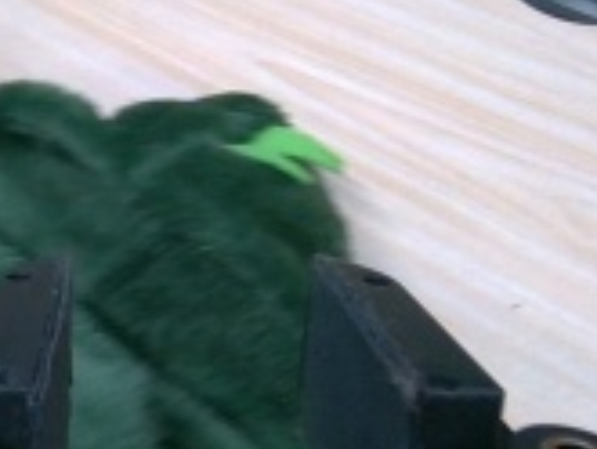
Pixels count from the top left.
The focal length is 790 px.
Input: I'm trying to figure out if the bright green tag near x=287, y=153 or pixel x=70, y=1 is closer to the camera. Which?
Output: the bright green tag near x=287, y=153
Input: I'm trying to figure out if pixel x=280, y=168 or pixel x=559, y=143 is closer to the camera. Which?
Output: pixel x=280, y=168
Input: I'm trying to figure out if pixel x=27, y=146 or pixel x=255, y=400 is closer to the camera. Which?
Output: pixel x=255, y=400
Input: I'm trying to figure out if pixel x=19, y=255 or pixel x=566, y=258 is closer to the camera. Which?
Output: pixel x=19, y=255
